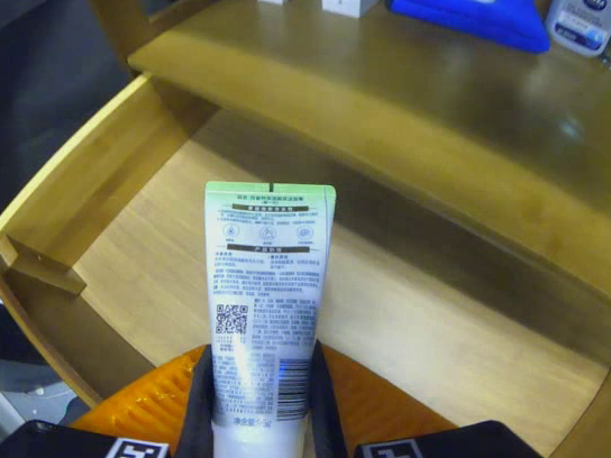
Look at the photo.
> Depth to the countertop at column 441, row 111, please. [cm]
20.0 cm, roughly.
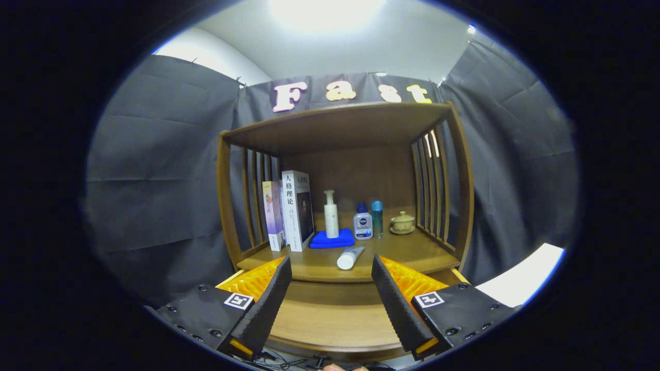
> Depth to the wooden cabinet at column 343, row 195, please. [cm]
63.8 cm, roughly.
